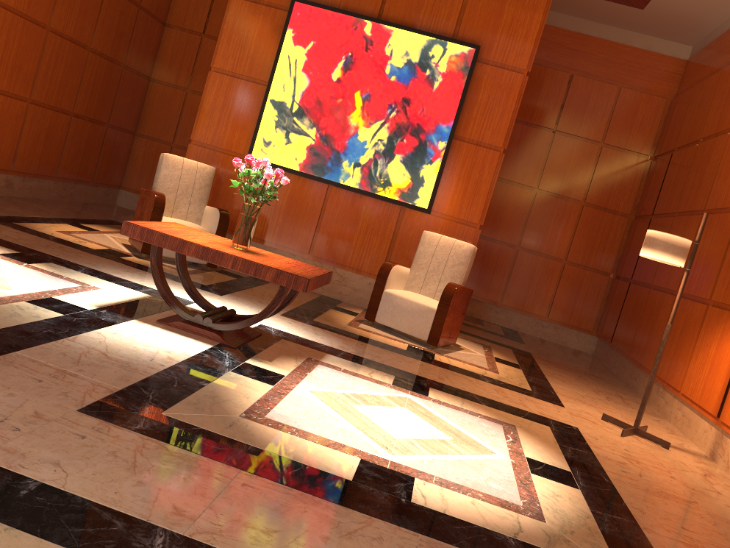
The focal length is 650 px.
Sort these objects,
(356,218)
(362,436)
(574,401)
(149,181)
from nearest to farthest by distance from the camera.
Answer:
(362,436), (574,401), (356,218), (149,181)

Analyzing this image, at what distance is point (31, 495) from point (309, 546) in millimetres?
792

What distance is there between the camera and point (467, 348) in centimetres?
625

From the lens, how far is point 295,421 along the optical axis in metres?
2.96

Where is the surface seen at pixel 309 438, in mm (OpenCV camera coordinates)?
(-238, 702, 2812)

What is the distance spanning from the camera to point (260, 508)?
2111 mm

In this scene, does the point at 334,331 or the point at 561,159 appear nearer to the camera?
the point at 334,331

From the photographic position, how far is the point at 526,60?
21.0 ft

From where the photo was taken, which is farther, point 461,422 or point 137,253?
point 137,253

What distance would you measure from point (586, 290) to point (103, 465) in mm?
7496

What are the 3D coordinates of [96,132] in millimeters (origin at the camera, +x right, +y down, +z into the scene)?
(-3458, -1820, 8350)

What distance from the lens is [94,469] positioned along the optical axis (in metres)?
2.04

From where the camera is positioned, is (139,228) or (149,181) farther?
(149,181)

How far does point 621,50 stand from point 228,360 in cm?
712

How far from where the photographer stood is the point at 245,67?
6.78 meters

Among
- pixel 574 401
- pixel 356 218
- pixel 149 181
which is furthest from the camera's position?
pixel 149 181

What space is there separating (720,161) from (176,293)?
5018 millimetres

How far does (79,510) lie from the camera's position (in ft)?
5.93

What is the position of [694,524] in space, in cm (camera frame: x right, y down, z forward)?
(159, 121, 319)

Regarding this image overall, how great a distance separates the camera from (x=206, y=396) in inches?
116

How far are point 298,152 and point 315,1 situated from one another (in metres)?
1.58

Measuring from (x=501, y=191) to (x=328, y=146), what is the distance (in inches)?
117

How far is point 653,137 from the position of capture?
8329mm
